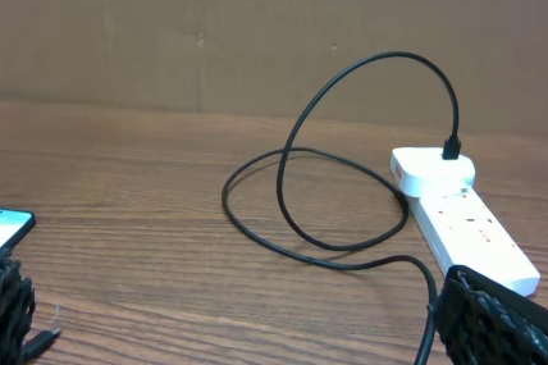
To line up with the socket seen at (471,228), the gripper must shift right.
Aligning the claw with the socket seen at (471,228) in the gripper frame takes 19 cm to the right and 15 cm down.
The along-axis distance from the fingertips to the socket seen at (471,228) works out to 22 cm.
